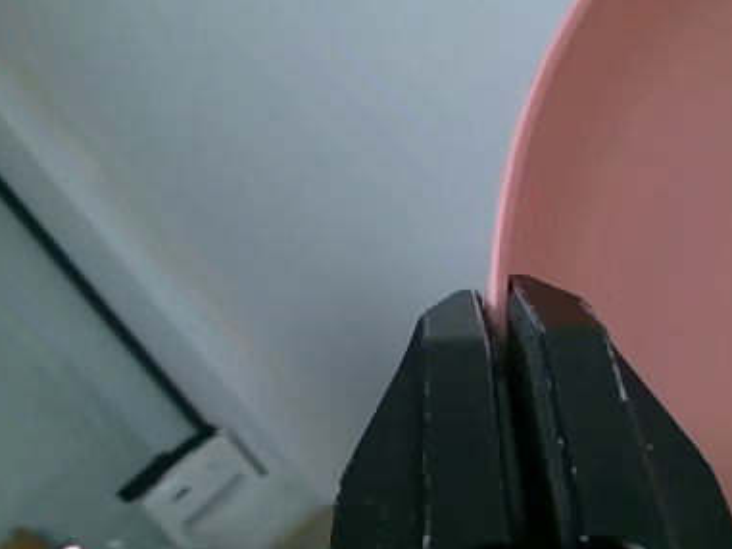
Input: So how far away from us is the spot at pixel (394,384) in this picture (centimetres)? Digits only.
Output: 7.6
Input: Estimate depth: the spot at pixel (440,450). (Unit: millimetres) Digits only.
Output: 66
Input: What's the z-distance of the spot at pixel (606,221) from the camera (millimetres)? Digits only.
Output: 119
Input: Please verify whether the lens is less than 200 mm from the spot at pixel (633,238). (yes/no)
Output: Yes.
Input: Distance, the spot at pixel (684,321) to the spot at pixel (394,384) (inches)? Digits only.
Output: 2.7
